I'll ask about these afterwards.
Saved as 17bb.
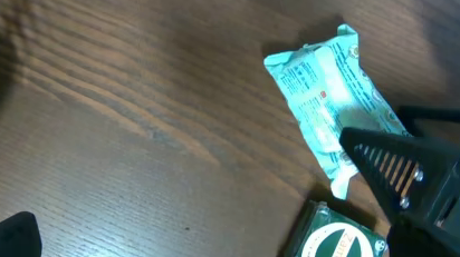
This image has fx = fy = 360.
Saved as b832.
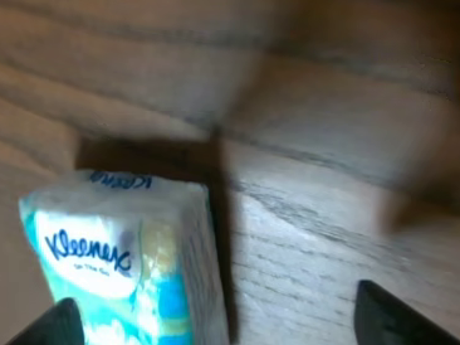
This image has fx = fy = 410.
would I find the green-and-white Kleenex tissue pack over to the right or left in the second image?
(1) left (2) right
1
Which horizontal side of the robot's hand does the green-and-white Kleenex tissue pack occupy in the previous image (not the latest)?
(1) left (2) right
2
